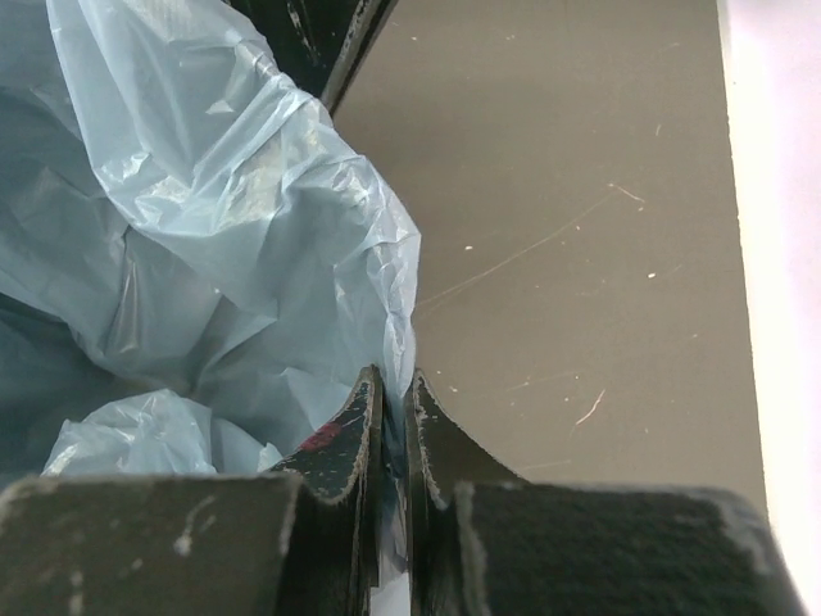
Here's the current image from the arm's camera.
the trash bag @ (x=152, y=223) depth from viewpoint (m) = 0.18
the trash bag @ (x=152, y=223) L/R = left
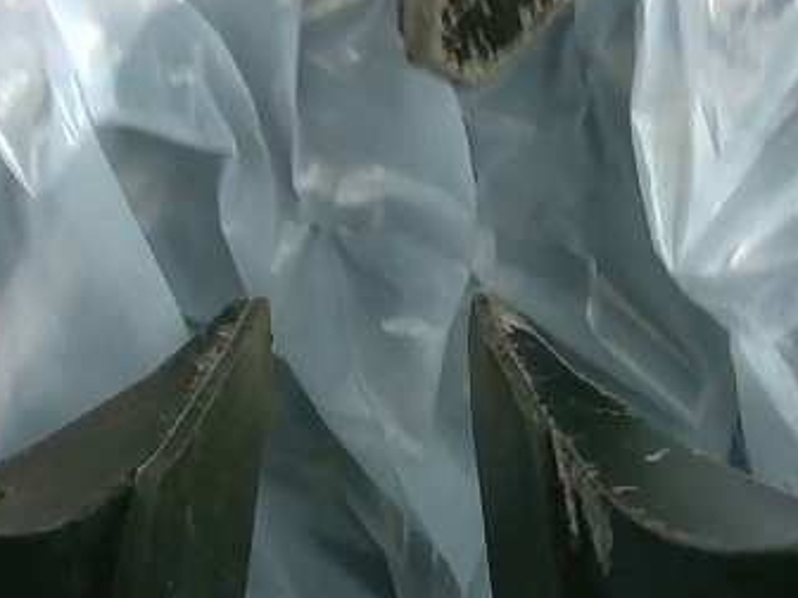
the trash bag @ (x=782, y=183) depth from viewpoint (m) = 0.13
the trash bag @ (x=782, y=183) L/R = right
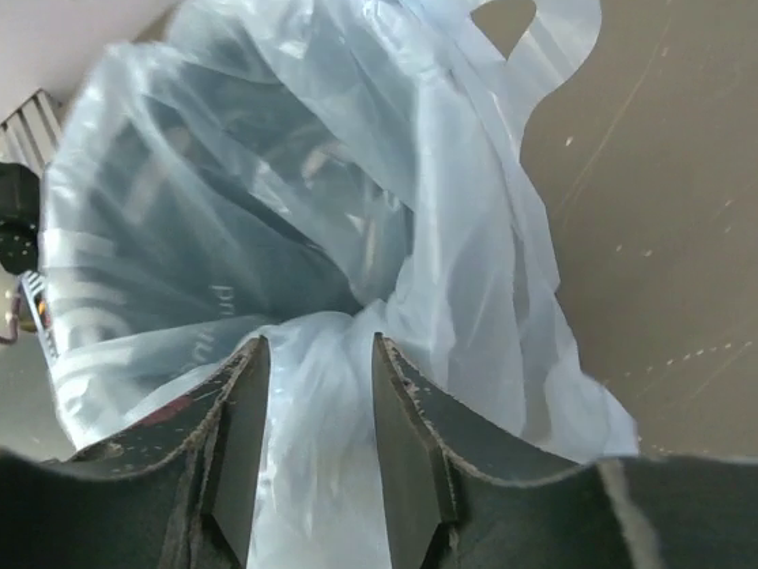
the trash bag @ (x=293, y=172) depth from viewpoint (m) = 0.32
the trash bag @ (x=293, y=172) L/R = left
